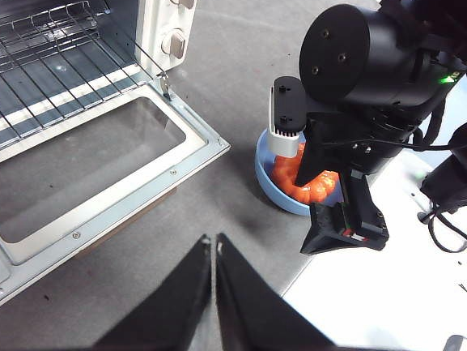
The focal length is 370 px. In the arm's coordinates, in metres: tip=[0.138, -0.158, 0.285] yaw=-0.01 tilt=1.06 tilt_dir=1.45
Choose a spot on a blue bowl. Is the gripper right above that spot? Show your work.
Blue bowl: at (265, 158)
Spot straight below the gripper: below the image
Offset right in the image ~ 0.114 m
Offset up in the image ~ 0.240 m
Image right, in the arm's axes = (cos(yaw), sin(yaw)) = (cos(-0.01), sin(-0.01)) = (1.000, -0.010)
Image up, in the arm's axes = (-sin(yaw), cos(yaw)) = (0.010, 1.000)
Move = offset right * image right + offset up * image up = 0.114 * (1.000, -0.010) + 0.240 * (0.010, 1.000) = (0.116, 0.239) m
Target = tip + move = (0.138, -0.158) + (0.116, 0.239) = (0.254, 0.081) m
Length of the move = sqrt(0.116**2 + 0.239**2) = 0.266 m
Lined up (within 0.02 m)? 0.266 >= 0.02, so no
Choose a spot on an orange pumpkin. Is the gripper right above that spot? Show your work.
Orange pumpkin: at (316, 190)
Spot straight below the gripper: below the image
Offset right in the image ~ 0.169 m
Offset up in the image ~ 0.187 m
Image right, in the arm's axes = (cos(yaw), sin(yaw)) = (cos(-0.01), sin(-0.01)) = (1.000, -0.010)
Image up, in the arm's axes = (-sin(yaw), cos(yaw)) = (0.010, 1.000)
Move = offset right * image right + offset up * image up = 0.169 * (1.000, -0.010) + 0.187 * (0.010, 1.000) = (0.171, 0.185) m
Target = tip + move = (0.138, -0.158) + (0.171, 0.185) = (0.309, 0.027) m
Length of the move = sqrt(0.171**2 + 0.185**2) = 0.252 m
Lined up (within 0.02 m)? 0.252 >= 0.02, so no
